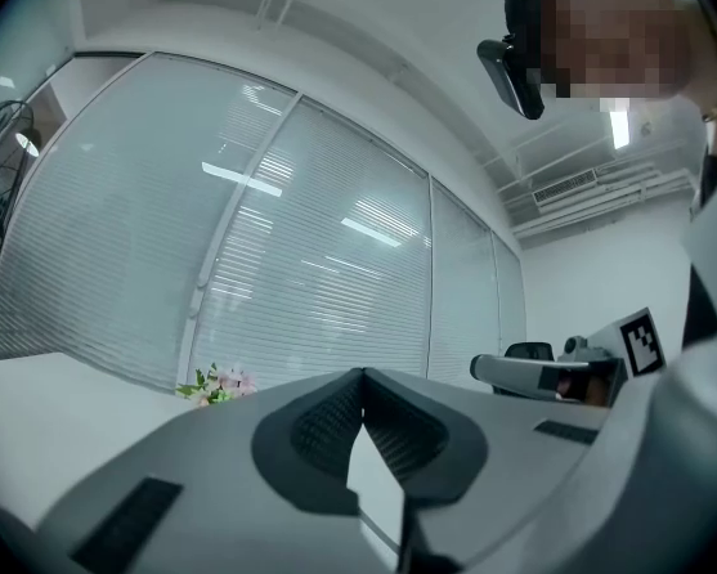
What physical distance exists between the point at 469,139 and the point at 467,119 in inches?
13.91

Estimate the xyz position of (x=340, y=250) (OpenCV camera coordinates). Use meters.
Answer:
(-0.079, -0.160, 0.832)

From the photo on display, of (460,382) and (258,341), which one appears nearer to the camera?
(258,341)

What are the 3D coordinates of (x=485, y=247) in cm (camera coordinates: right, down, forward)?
(121.5, -35.9, 162.3)

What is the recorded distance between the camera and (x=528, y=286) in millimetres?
2148

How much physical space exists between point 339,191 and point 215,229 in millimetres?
575

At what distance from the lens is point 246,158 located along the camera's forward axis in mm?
646

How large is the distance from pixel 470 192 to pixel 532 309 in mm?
1751

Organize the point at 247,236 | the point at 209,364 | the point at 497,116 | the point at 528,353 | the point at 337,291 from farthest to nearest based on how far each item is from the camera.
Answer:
the point at 497,116, the point at 528,353, the point at 337,291, the point at 247,236, the point at 209,364

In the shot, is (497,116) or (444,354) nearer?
(444,354)

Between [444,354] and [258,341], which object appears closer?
[258,341]

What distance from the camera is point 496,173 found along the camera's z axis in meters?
2.10

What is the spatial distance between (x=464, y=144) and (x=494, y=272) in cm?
166.3

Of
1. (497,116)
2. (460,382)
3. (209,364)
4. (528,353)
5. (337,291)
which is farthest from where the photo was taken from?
(497,116)

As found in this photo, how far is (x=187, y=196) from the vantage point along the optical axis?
0.52 m

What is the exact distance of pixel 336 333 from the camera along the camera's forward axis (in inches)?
30.31

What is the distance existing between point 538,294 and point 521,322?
521 millimetres

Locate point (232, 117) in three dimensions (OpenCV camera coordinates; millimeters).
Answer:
(-590, -771, 609)

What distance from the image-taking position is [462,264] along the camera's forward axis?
4.357 ft

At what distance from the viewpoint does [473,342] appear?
1.26 metres

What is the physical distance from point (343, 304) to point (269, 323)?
0.979 feet

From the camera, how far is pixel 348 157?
0.94 metres

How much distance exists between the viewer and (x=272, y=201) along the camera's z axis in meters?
0.70
